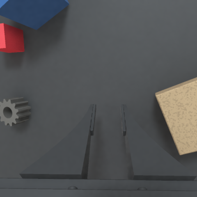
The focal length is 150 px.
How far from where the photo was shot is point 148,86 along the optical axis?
0.14 m

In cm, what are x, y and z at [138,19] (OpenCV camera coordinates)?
(3.5, -7.0, 13.4)

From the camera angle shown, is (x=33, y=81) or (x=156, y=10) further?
(x=33, y=81)

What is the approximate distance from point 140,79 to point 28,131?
147 millimetres

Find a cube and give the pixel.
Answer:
(5, 38)

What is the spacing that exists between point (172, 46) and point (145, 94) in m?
0.05

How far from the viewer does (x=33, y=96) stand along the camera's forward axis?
0.18 m

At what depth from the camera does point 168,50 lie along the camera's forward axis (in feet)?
0.42

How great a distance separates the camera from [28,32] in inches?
6.95

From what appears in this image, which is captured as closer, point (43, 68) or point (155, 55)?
point (155, 55)

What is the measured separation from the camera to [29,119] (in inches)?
7.56

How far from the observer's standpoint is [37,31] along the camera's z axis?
172 mm

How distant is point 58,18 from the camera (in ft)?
0.53

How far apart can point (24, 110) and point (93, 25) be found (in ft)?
0.39

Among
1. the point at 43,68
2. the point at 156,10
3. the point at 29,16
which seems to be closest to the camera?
the point at 156,10

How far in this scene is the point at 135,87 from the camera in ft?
0.47

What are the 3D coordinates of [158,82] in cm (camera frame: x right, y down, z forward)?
(5.4, -1.4, 13.5)

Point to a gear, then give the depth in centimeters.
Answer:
(17, 109), 17.2 centimeters

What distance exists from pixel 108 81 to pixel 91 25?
0.186 ft
